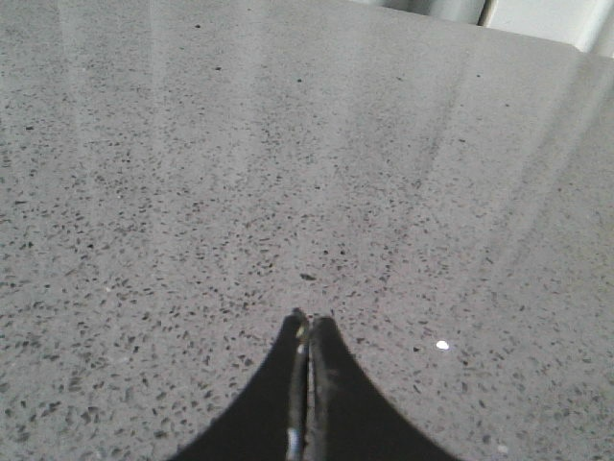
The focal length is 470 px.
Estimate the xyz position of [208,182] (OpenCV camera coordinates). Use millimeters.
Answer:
(-50, -18, 232)

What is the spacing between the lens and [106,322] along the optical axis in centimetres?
15.9

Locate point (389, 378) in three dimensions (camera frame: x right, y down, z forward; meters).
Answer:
(0.027, 0.054, 0.160)

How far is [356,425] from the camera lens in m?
0.068

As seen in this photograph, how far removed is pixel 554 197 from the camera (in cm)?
28.1

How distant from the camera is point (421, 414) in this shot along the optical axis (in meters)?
0.152

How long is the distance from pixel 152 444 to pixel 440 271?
134 millimetres

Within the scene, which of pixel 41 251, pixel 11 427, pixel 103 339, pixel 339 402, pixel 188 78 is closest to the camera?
pixel 339 402

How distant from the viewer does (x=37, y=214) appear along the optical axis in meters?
0.195

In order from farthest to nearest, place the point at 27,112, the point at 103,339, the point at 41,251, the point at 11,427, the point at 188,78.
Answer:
1. the point at 188,78
2. the point at 27,112
3. the point at 41,251
4. the point at 103,339
5. the point at 11,427

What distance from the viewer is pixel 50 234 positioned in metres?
0.187

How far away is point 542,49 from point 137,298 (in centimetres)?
55.2

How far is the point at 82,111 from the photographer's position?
0.870ft

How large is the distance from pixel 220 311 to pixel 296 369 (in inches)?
3.62

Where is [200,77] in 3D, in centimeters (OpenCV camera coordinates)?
(-7.7, -10.0, 33.1)

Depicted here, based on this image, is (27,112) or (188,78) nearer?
(27,112)

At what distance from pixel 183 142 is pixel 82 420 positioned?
15.9cm

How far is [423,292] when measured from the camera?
0.196 m

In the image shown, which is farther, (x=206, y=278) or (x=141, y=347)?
(x=206, y=278)

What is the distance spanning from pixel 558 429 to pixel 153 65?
31.5cm

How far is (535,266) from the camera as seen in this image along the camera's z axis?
0.736ft
